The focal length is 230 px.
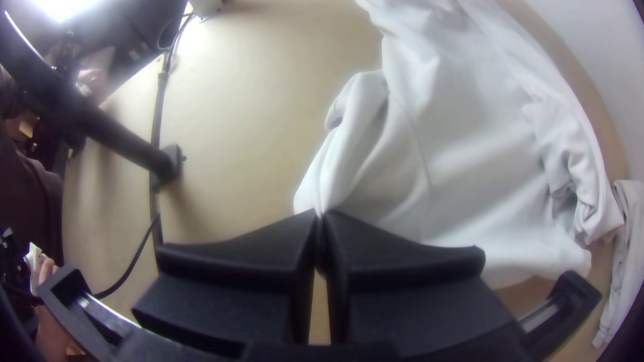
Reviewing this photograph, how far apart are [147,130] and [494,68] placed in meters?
0.457

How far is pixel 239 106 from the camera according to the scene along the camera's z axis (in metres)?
0.239

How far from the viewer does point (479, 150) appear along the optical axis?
0.169m

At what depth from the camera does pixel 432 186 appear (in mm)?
164

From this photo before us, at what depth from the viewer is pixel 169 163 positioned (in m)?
0.218

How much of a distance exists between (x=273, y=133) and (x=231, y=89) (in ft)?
0.292

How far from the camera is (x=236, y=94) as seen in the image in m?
0.247

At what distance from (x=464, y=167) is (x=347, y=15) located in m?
0.252

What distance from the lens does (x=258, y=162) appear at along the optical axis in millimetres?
210

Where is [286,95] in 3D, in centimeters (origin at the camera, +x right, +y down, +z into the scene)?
(-3.8, -6.1, 23.6)

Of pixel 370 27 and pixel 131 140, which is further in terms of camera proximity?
pixel 370 27

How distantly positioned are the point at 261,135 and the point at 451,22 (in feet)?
0.906

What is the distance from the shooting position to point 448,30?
22.6cm

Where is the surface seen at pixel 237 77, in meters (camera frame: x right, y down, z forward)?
(-0.105, -0.094, 0.259)

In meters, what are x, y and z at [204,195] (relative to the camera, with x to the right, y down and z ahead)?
(-0.117, 0.041, 0.204)

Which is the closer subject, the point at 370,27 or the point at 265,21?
the point at 370,27

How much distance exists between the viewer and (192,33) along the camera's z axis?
33.2 centimetres

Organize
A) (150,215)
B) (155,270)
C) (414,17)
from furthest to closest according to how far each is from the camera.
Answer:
(414,17), (150,215), (155,270)

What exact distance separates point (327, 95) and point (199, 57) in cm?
22.2

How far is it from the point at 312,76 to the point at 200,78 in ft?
0.524

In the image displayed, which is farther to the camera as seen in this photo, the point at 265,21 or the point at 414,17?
the point at 265,21

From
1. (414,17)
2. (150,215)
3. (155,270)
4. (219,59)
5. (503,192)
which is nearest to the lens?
(503,192)

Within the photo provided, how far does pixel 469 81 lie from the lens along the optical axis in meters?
0.197
